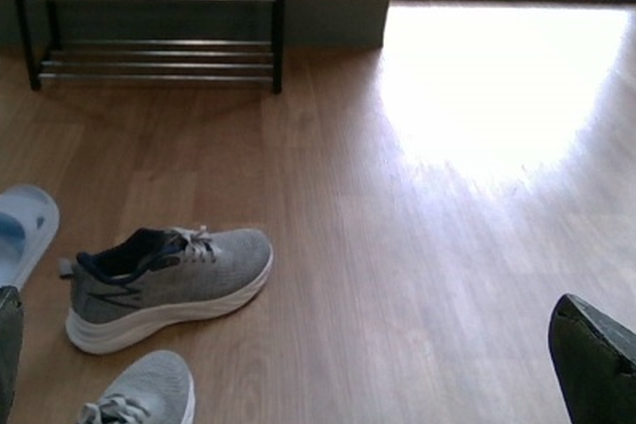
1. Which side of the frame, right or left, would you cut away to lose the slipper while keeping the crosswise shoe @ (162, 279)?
Left.
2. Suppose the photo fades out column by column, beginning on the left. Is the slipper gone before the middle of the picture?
Yes.
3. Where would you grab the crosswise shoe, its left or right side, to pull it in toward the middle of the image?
Right.
